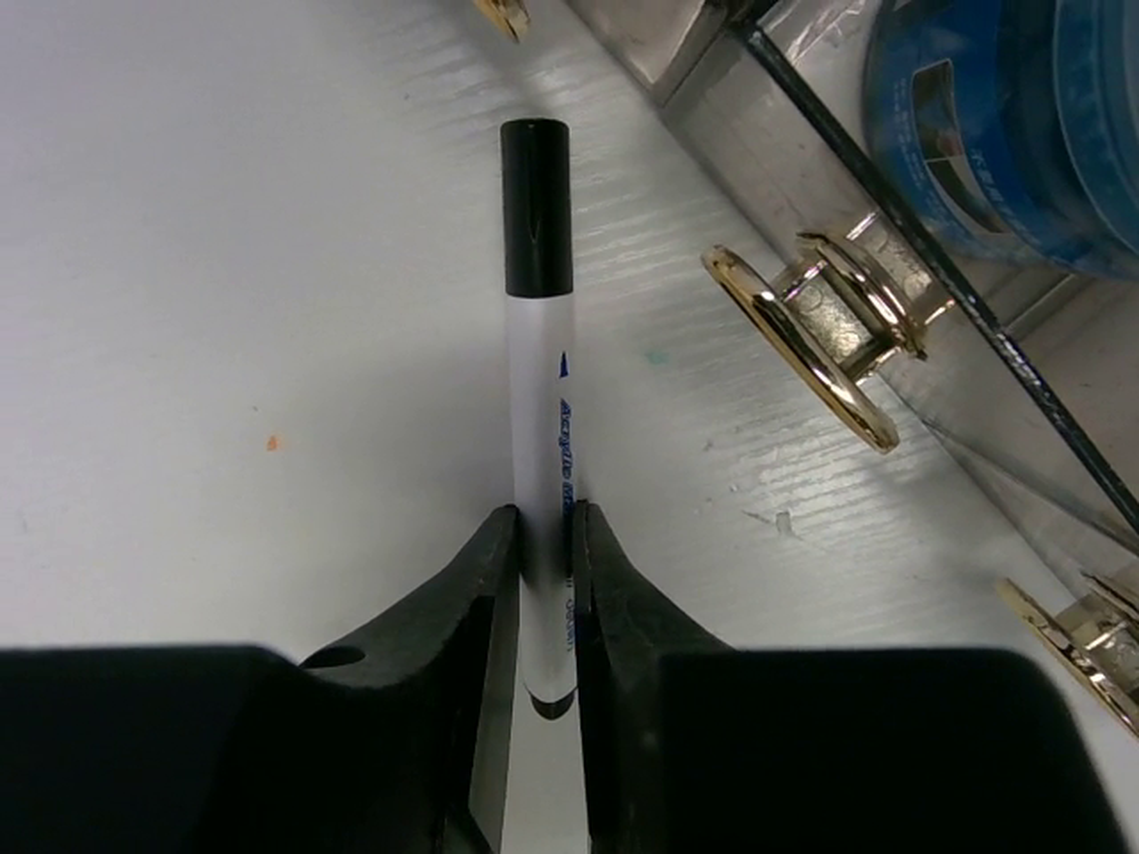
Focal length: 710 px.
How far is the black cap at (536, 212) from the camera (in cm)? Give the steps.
Actual size ≈ 3.0 cm
Edges: (534, 119), (539, 297)
Size in the image = √((539 − 534)² + (297 − 119)²) = 178 px
Depth = focal length × actual size ÷ size in the image = 710 × 3.0 ÷ 178 = 12.0 cm
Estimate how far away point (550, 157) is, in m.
0.120
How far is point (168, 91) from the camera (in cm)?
12.7
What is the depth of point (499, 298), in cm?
13.8
